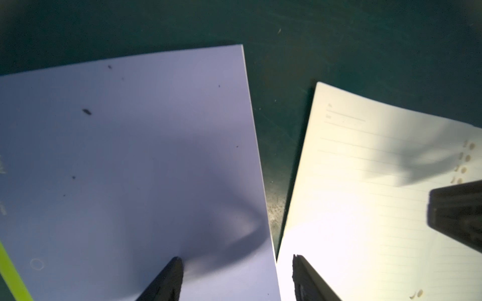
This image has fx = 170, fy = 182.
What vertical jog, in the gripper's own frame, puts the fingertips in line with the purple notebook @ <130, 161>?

1.8 in up.

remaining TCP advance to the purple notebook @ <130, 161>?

0.8 in.

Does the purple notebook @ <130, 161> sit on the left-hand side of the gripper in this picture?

Yes.

